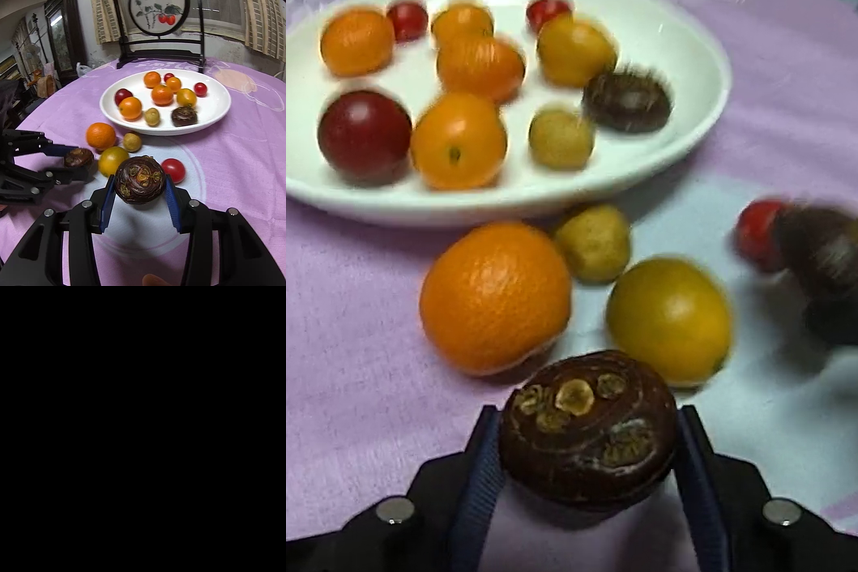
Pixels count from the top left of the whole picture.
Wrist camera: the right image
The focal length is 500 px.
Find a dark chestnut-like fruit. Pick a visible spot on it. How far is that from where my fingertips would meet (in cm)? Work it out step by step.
Where the fingertips would meet: at (585, 420), depth ≈ 13.1 cm
Dark chestnut-like fruit: at (587, 429), depth ≈ 10.4 cm
Ahead = object depth - fingertip depth = 10.4 - 13.1 = -2.7 cm
Right of the fingertips ≈ 0.0 cm
Down from the fingertips ≈ -0.5 cm
Straight-line distance = √(ahead² + right² + down²) = √((-2.7)² + 0.0² + (-0.5)²) = 2.7 cm
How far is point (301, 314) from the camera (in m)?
0.154
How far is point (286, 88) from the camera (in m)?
0.219
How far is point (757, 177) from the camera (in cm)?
23.0
